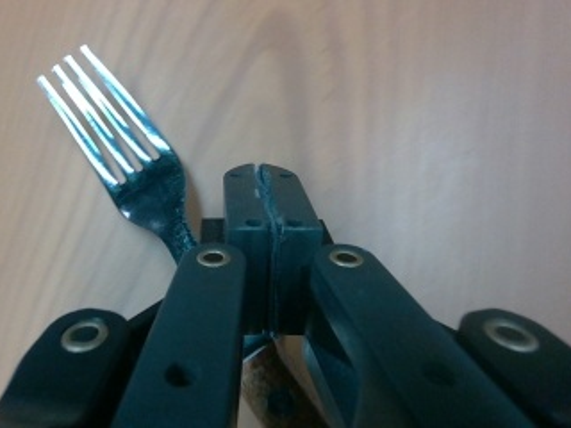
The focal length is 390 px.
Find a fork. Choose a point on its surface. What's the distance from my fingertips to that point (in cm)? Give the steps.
Where the fingertips would meet: pixel (249, 197), depth ≈ 10.8 cm
Fork: pixel (147, 191), depth ≈ 11.9 cm
Forward = object depth - fingertip depth = 11.9 - 10.8 = 1.1 cm
Right of the fingertips ≈ -3.1 cm
Down from the fingertips ≈ -0.2 cm
Total distance = √(forward² + right² + down²) = √(1.1² + (-3.1)² + (-0.2)²) = 3.3 cm
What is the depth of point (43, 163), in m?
0.131
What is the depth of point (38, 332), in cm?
11.7
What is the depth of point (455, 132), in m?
0.108
